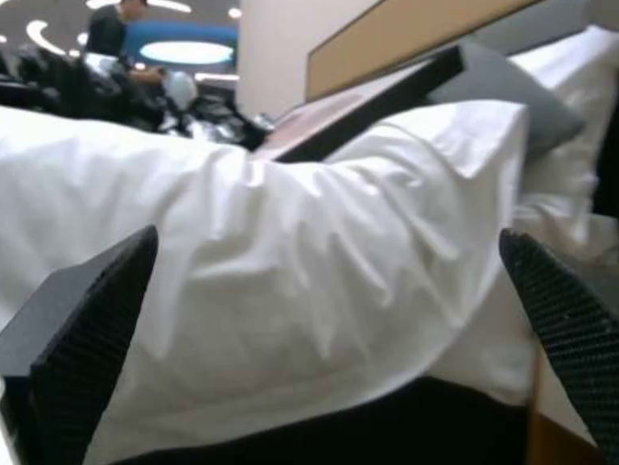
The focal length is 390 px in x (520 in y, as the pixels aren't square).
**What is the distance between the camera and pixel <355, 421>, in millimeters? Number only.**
538

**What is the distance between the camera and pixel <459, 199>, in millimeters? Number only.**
499

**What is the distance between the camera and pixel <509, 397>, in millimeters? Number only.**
672

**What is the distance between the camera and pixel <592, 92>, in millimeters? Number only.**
776

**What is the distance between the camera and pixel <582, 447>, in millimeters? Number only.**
673

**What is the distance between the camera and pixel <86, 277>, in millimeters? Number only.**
89

